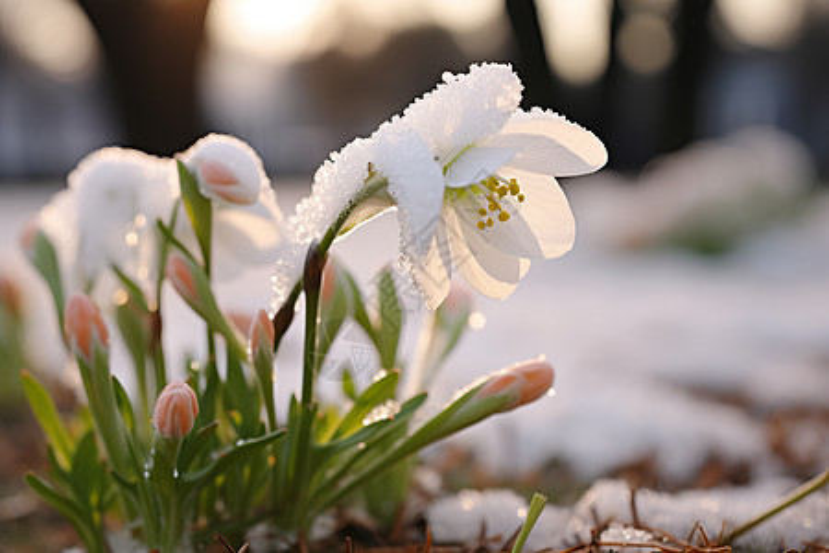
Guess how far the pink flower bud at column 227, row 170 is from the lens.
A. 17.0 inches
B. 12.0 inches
B
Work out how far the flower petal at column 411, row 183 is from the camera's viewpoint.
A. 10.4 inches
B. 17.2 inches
A
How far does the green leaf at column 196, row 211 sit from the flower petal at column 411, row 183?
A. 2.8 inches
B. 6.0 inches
A
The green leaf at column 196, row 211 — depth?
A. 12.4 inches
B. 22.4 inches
A
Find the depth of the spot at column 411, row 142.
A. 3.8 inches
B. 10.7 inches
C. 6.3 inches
B
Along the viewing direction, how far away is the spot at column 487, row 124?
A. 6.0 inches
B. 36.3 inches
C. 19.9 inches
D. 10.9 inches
D
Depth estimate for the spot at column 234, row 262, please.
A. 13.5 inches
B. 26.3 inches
A
